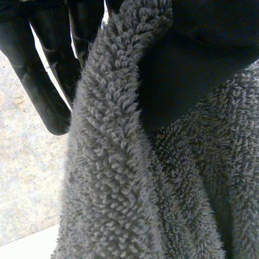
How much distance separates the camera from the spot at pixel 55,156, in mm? 666 millimetres
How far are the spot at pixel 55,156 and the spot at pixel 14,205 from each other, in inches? 7.6 inches
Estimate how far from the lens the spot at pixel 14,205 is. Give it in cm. 63.2 centimetres
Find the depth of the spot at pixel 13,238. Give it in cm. 62.8 centimetres
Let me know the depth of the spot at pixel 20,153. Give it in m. 0.638 metres
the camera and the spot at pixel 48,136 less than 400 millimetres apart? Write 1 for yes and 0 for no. 0
